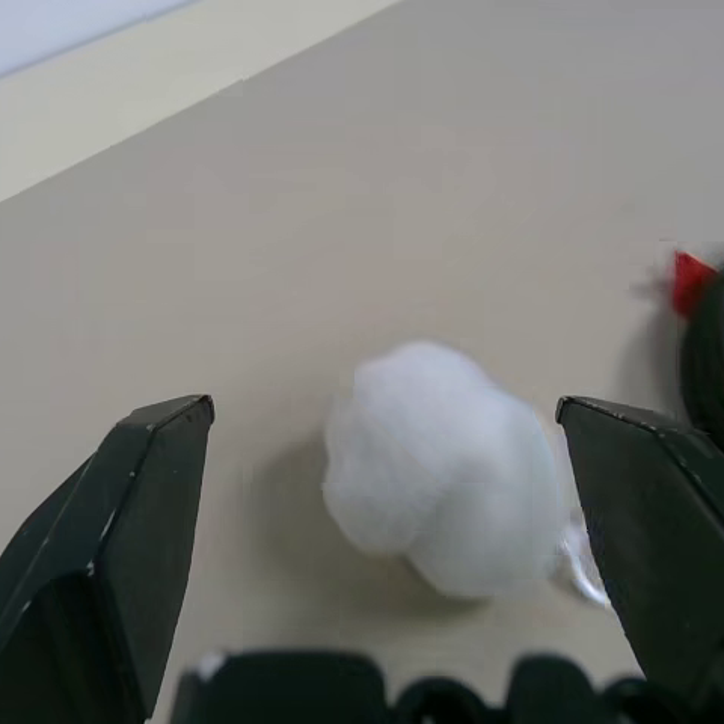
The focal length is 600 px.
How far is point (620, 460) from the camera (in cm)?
8.3
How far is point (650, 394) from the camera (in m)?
0.187
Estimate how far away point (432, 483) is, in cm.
12.0
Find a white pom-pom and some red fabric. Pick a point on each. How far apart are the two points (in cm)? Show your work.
White pom-pom: at (441, 474), depth ~ 11.9 cm
Red fabric: at (693, 275), depth ~ 20.7 cm
Offset in the image plane ~ 11.6 cm
Depth offset = 20.7 - 11.9 = 8.8 cm
Total distance = sqrt(offset in the image plane**2 + depth offset**2) = sqrt(11.6**2 + 8.8**2) = 14.6 cm
